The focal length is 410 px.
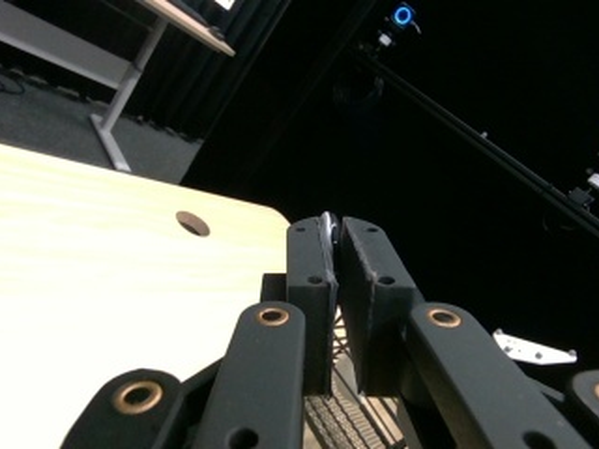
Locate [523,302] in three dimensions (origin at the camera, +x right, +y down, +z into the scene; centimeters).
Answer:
(65.9, 22.9, 119.7)

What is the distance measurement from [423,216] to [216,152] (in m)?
0.856

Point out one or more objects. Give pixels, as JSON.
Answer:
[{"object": "spoon handle", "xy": [328, 229]}]

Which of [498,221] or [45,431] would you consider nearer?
[45,431]

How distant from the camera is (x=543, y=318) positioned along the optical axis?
1.160 metres

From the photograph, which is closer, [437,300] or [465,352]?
[465,352]

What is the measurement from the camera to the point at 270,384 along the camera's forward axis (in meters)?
0.054

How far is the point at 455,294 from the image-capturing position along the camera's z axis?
1320 millimetres

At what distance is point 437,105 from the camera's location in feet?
4.487

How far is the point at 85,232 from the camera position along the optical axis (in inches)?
15.02

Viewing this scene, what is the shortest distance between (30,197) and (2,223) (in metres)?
0.052

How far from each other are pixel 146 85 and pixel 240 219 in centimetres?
200.6

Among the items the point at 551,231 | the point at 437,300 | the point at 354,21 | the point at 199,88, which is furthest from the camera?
the point at 199,88

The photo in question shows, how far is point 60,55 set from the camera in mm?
1741

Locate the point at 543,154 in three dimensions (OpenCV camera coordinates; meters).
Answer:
(0.715, -0.206, 1.190)

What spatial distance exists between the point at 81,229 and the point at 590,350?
1.260m

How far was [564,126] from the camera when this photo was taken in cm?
116.5

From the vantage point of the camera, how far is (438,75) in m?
1.417
